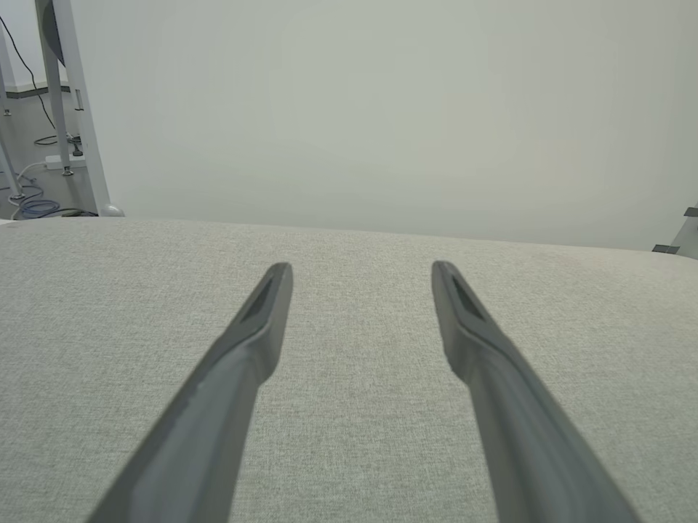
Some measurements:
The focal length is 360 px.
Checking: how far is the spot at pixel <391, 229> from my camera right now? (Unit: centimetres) 73 cm
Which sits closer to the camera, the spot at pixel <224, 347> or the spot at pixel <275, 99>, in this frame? the spot at pixel <224, 347>
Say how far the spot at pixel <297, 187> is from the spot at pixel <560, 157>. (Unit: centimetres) 49 cm
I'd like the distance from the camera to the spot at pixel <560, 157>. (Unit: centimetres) 64 cm
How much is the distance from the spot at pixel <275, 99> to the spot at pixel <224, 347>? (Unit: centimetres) 60 cm
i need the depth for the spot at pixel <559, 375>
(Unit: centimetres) 28 cm
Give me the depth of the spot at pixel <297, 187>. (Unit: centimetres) 68 cm
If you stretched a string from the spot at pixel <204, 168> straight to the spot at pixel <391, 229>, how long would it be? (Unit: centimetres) 38 cm
